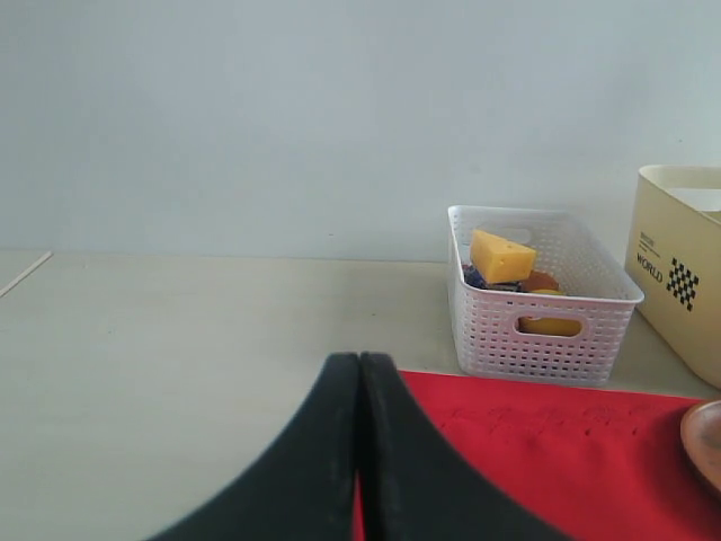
Q1. Range to the spot at pixel x=543, y=36, in millimeters?
A1. Measured from the camera, the spot at pixel x=543, y=36 is 582 millimetres away.

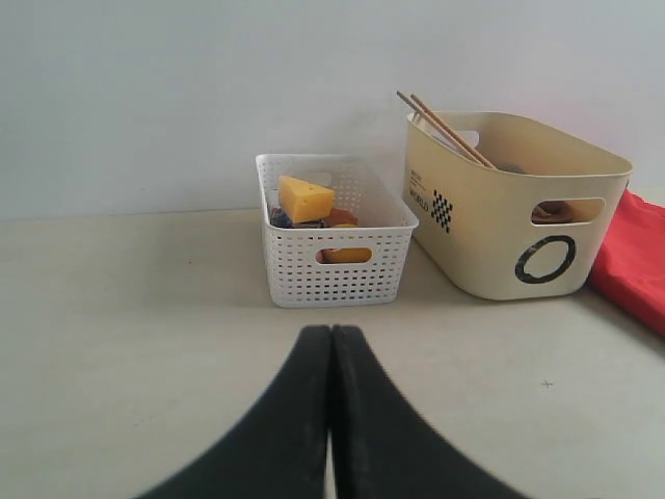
Q2. Range to the spot at pixel x=273, y=187, in millimeters?
A2. Measured from the camera, the spot at pixel x=273, y=187 is 619 millimetres away.

